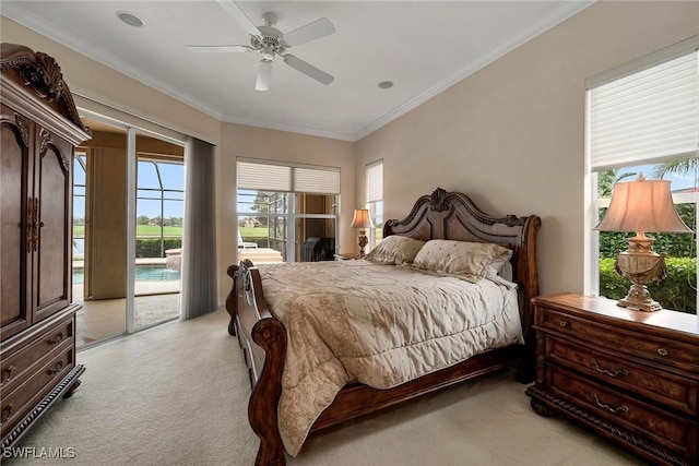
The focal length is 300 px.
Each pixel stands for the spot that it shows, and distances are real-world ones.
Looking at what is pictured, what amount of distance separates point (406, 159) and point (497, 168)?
1491 mm

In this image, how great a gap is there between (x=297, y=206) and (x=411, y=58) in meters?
3.05

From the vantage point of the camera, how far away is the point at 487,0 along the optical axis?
7.34 ft

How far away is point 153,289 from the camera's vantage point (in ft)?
12.7

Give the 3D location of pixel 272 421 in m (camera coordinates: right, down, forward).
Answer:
(-0.38, 0.93, 1.46)

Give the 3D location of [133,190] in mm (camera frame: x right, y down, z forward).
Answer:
(-2541, -502, 3494)

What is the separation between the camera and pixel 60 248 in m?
2.01

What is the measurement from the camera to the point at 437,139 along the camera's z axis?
12.0 ft

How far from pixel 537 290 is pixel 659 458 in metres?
1.23

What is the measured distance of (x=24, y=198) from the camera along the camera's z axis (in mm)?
1629

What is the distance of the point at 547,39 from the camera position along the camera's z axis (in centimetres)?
249

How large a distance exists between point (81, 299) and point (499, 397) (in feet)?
14.6

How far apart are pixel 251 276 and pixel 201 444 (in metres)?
0.99

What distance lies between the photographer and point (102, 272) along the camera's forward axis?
3.77m

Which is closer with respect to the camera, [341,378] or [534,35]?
[341,378]

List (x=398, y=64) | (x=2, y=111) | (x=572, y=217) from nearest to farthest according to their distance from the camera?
(x=2, y=111) < (x=572, y=217) < (x=398, y=64)

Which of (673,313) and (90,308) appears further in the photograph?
(90,308)

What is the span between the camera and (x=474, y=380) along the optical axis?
2402 millimetres

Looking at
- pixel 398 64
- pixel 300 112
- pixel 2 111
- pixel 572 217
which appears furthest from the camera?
pixel 300 112

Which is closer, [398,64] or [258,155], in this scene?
[398,64]

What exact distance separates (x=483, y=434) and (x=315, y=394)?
3.51ft

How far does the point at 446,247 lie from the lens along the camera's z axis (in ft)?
9.41

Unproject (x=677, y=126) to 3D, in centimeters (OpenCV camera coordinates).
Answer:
(202, -66, 183)
